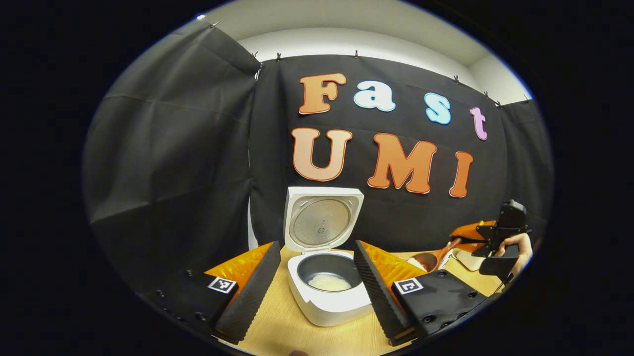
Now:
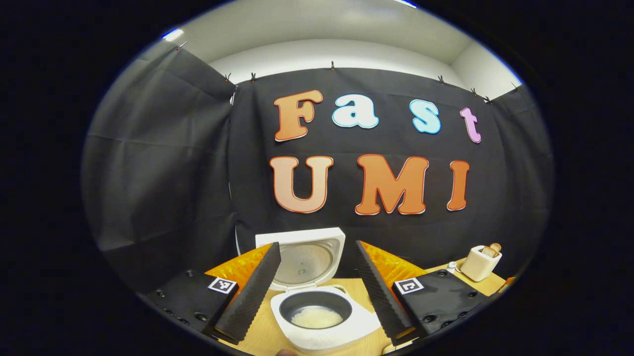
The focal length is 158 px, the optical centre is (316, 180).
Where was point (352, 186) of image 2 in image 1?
[367, 159]
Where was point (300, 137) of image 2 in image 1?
[323, 112]
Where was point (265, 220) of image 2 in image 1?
[279, 189]
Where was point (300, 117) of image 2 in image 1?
[324, 95]
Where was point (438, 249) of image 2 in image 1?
[438, 232]
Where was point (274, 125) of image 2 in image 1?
[299, 100]
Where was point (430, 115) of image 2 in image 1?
[442, 108]
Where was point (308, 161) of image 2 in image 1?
[328, 133]
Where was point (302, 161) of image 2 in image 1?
[323, 133]
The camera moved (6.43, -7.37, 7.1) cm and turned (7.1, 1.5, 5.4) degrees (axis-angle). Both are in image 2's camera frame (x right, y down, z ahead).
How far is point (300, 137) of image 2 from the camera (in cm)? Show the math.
Same point in image 1: (323, 112)
Lens distortion: too large to triangulate
Depth by eye ≈ 80.0 cm
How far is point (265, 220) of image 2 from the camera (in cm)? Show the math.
Same point in image 1: (279, 189)
Lens distortion: too large to triangulate
Depth by eye ≈ 86.4 cm
